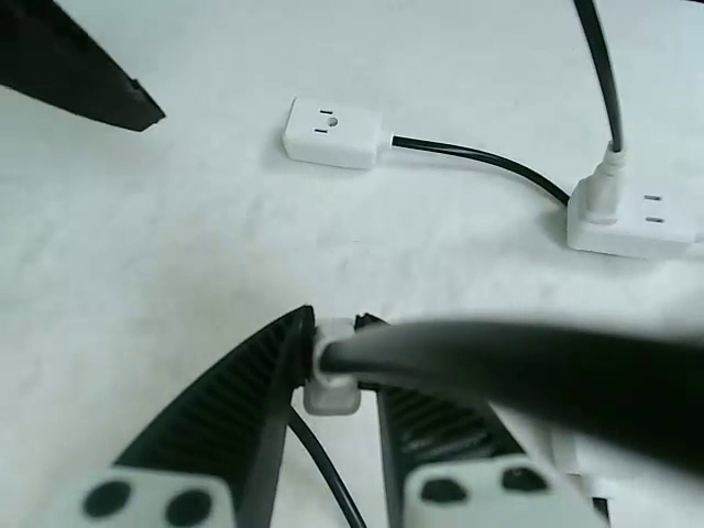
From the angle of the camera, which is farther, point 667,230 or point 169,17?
point 169,17

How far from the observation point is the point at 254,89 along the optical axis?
317mm

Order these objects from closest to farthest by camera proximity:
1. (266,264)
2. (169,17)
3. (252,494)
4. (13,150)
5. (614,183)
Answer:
(252,494), (614,183), (266,264), (13,150), (169,17)

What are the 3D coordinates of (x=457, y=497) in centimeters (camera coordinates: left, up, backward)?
(-1.4, -3.5, -7.4)

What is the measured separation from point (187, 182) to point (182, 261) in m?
0.053

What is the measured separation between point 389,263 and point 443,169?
0.067 meters

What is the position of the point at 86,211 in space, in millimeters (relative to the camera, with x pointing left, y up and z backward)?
(154, 29, -276)

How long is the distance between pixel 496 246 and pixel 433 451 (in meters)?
0.184

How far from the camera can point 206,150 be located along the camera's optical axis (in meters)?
0.295

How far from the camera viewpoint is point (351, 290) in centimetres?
24.6

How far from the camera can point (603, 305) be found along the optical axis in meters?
0.238

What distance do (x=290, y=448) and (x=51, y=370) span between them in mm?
119

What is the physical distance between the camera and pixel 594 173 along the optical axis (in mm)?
224

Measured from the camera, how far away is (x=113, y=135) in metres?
0.304

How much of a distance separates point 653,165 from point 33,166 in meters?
0.357

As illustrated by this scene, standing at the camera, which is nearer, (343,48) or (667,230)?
(667,230)

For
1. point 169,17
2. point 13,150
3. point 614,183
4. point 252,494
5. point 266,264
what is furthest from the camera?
point 169,17

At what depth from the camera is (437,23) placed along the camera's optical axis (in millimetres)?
340

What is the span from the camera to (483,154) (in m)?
0.274

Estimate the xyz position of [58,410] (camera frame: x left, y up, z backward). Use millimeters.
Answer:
(135, -65, -221)

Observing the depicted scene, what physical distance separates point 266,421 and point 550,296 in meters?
0.184

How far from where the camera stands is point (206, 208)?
27.5cm
